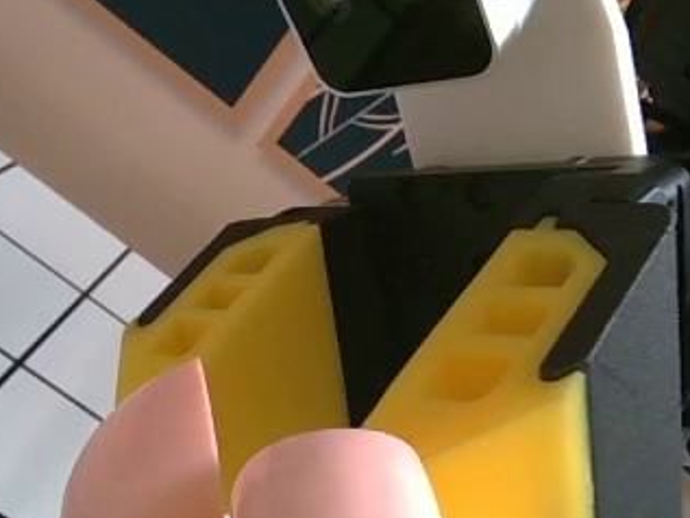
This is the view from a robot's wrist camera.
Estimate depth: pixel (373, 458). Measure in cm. 7.9 cm, roughly.
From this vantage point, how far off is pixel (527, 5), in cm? Roughly 15.7 cm.
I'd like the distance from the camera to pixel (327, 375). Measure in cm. 16.7 cm.
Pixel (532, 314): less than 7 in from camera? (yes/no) Yes.
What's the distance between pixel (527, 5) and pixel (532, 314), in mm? Roughly 64 mm in a straight line.
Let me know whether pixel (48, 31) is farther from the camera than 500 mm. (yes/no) Yes.
